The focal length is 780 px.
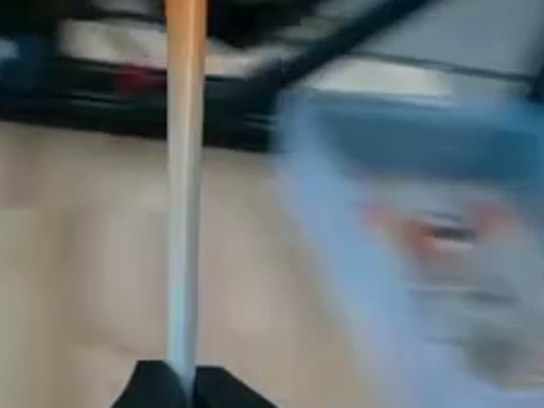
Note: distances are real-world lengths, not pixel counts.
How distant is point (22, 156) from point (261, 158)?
0.551ft

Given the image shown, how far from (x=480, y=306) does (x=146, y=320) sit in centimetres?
19.8

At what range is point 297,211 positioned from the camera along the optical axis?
0.503 metres

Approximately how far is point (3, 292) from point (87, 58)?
24.4cm

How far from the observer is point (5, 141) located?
500 millimetres

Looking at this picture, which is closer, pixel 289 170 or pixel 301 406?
pixel 301 406

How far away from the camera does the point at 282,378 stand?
1.305ft

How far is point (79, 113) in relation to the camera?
53.1 cm

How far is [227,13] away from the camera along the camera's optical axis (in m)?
0.187

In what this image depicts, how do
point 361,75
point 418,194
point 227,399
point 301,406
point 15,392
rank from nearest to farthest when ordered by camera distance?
point 227,399, point 15,392, point 301,406, point 418,194, point 361,75

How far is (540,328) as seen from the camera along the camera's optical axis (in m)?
0.476

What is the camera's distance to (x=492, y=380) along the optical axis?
1.401 feet

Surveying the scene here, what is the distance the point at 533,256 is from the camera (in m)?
0.536

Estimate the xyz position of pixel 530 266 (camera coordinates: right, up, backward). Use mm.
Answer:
(159, -41, -527)

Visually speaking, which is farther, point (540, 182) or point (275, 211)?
point (540, 182)

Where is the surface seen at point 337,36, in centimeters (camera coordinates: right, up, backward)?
(3.9, 10.7, -52.9)

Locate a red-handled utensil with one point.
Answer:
(175, 110)

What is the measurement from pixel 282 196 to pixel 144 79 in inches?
5.65
